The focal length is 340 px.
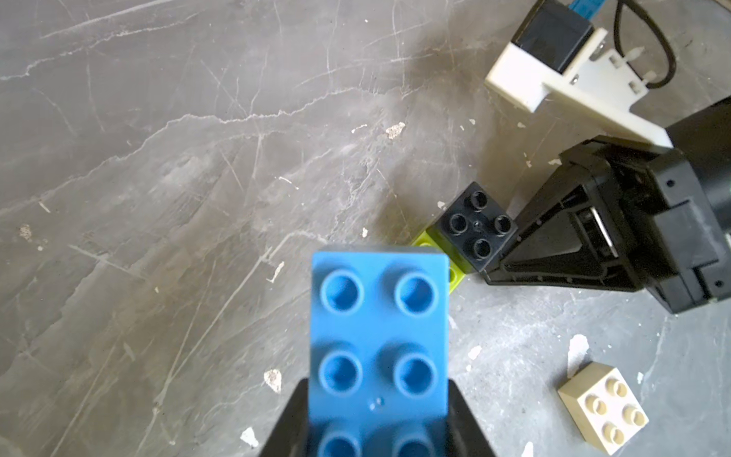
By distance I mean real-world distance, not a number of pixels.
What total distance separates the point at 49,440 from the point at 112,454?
33 millimetres

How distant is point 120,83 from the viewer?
0.748 ft

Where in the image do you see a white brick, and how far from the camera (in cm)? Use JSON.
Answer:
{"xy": [603, 407], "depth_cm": 19.8}

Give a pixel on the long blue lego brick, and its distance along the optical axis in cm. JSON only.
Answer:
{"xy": [377, 333], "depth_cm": 7.8}

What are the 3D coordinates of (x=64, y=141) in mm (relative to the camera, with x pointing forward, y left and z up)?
(218, 192, 53)

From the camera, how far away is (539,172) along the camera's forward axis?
0.793 feet

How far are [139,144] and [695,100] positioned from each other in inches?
16.37

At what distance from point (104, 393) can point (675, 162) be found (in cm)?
29.6

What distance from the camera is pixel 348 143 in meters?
0.234

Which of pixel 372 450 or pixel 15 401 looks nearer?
pixel 372 450

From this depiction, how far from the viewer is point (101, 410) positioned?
7.68 inches

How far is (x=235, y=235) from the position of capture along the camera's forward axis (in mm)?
217

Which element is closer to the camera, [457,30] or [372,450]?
[372,450]

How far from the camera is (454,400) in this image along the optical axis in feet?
0.279

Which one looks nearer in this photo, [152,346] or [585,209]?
[585,209]

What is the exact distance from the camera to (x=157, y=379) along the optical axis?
0.200 m

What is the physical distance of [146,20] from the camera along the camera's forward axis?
0.238 m

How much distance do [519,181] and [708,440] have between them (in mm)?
188

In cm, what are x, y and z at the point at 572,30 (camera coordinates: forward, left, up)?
(14.7, -9.3, 8.3)
